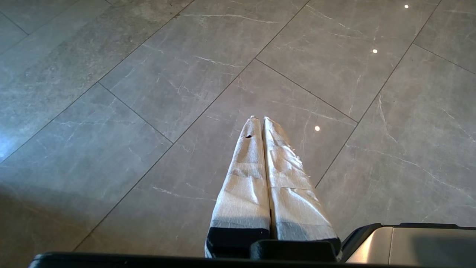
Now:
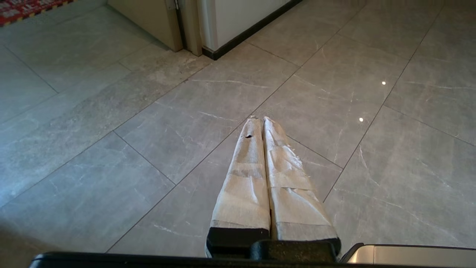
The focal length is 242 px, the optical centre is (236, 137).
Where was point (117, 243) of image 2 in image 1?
[117, 206]
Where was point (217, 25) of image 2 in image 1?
out of view
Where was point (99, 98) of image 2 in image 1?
[77, 41]
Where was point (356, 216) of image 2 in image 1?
[367, 175]
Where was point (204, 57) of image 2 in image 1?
out of view
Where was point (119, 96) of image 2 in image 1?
[100, 37]
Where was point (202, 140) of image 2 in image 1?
[199, 91]
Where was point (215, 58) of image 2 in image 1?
out of view
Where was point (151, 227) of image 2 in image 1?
[151, 189]
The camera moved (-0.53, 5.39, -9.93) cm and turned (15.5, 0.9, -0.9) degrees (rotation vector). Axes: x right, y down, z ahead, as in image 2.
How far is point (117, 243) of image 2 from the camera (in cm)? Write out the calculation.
Same point in image 1: (117, 206)
Lens distortion: small
Corrected for the turn = (117, 206) rotated by (-15.5, -0.9, 0.9) degrees = (95, 283)
Disparity in y = 283 - 243 = 40 px
Pixels from centre = 283 - 137 = 146 px
Depth = (focal length * move down - pixels from centre * move ahead) / disparity = (242 * 5.39 - 146 * (-9.93)) / 40 = (1304.38 - (-1449.78)) / 40 = 2754.16 / 40 = 68.9 cm
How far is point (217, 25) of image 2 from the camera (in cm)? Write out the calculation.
Same point in image 1: out of view, so can't triangulate
Depth by eye: about 112.1 cm
